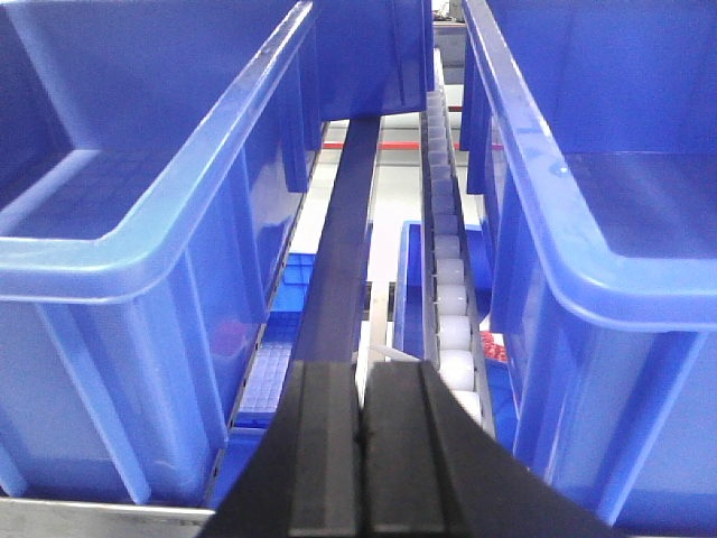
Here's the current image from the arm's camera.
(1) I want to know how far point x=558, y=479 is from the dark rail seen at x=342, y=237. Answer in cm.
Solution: 27.5 centimetres
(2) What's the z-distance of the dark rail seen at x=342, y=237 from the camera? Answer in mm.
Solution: 474 millimetres
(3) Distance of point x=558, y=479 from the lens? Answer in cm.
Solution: 24.4 centimetres
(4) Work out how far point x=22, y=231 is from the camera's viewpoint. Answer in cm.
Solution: 52.3 centimetres
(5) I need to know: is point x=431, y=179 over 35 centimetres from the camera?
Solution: yes
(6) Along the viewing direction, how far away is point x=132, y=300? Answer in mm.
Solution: 205 millimetres
